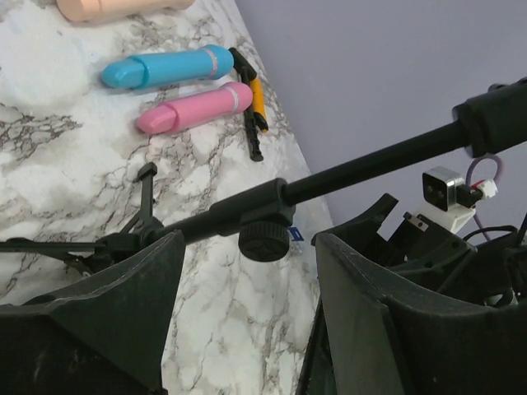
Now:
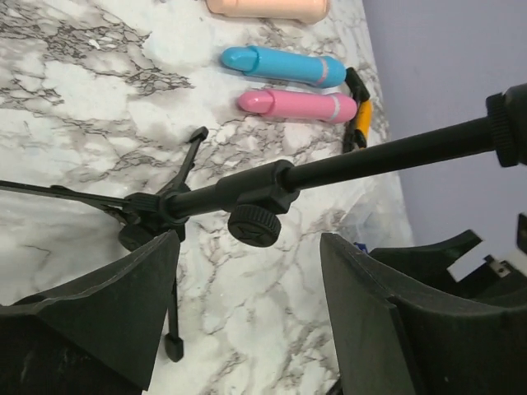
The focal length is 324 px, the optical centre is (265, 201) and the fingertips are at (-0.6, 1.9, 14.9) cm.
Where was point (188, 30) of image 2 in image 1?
[50, 53]
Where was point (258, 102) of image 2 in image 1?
[161, 121]
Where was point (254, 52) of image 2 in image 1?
[139, 63]
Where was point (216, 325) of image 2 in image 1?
[195, 375]
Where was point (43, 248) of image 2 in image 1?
out of view
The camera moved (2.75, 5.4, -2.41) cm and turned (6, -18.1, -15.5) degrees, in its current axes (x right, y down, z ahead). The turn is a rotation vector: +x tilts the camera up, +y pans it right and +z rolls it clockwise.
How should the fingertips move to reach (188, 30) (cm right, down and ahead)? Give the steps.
In image 1: (50, 53)
Lens distortion: small
Corrected for the turn = (50, 53) rotated by (-6, 18.1, 15.5) degrees = (214, 76)
Parallax in y = 76 - 30 = 46 px
Pixels from centre = 76 - 201 = -125 px
Depth = (focal length * move down - pixels from centre * move ahead) / parallax = (324 * 5.4 - (-125) * (-2.41)) / 46 = (1749.6 - 301.25) / 46 = 1448.35 / 46 = 31.5 cm
Right of the camera ≈ -7.6 cm
Down from the camera ≈ -16.8 cm
From the fingertips = (right, down, depth) - fingertips = (-7.6, -16.8, 31.5) - (-0.6, 1.9, 14.9) = (-7.0, -18.7, 16.6) cm
Would the fingertips close on that exact spot? no
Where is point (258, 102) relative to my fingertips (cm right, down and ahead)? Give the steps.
In image 1: (161, 121)
Lens distortion: small
Corrected for the turn = (161, 121) rotated by (-6, 18.1, 15.5) degrees = (286, 149)
Parallax in y = 149 - 102 = 47 px
Pixels from centre = 149 - 201 = -52 px
Depth = (focal length * move down - pixels from centre * move ahead) / parallax = (324 * 5.4 - (-52) * (-2.41)) / 47 = (1749.6 - 125.32) / 47 = 1624.28 / 47 = 34.6 cm
Right of the camera = (x - centre x) * depth / focal length = (258 - 265) * 34.6 / 324 = -0.7 cm
Down from the camera = (y - centre y) * depth / focal length = (102 - 201) * 34.6 / 324 = -10.6 cm
From the fingertips = (right, down, depth) - fingertips = (-0.7, -10.6, 34.6) - (-0.6, 1.9, 14.9) = (-0.1, -12.5, 19.7) cm
Would the fingertips close on that exact spot? no
